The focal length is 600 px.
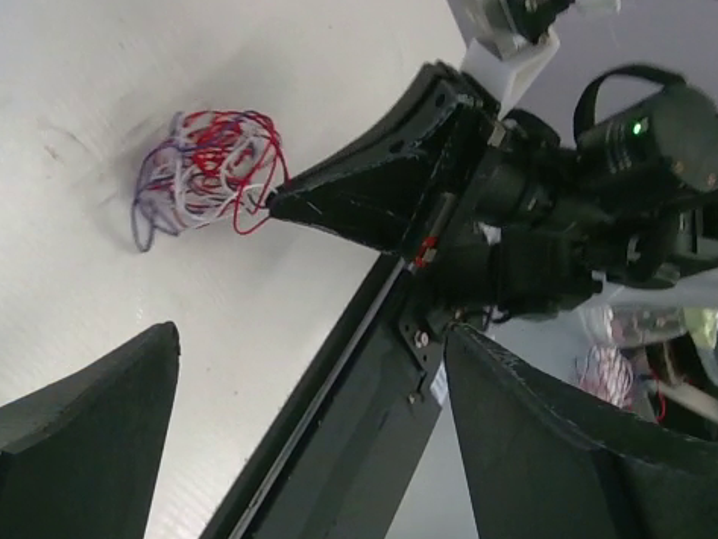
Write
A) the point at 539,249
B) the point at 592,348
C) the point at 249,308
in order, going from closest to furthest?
the point at 249,308
the point at 539,249
the point at 592,348

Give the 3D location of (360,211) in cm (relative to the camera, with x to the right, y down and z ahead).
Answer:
(0.0, -3.3, 34.3)

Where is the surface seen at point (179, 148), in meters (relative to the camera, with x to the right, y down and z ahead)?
(-0.102, -0.069, 0.332)

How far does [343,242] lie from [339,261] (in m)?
0.018

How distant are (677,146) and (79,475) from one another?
0.985 ft

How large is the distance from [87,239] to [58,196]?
2.8cm

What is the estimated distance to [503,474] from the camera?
107mm

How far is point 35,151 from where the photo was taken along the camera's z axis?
307 millimetres

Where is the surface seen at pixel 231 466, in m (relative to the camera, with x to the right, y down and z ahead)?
(-0.086, 0.133, 0.396)

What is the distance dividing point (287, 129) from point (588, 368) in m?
0.664

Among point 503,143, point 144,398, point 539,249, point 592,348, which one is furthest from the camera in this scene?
point 592,348

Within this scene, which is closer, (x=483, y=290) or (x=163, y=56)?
(x=163, y=56)

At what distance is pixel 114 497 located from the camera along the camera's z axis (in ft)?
0.333

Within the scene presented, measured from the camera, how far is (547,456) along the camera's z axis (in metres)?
0.087

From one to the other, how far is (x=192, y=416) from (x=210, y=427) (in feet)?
0.054

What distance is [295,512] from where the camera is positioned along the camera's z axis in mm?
434

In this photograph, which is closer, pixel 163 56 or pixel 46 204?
pixel 46 204

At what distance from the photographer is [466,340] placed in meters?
0.134

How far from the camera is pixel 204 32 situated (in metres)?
0.402

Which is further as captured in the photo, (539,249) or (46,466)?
(539,249)

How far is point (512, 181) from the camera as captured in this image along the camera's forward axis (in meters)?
0.337

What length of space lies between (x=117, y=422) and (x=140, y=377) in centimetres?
1.4

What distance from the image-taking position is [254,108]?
0.433 metres
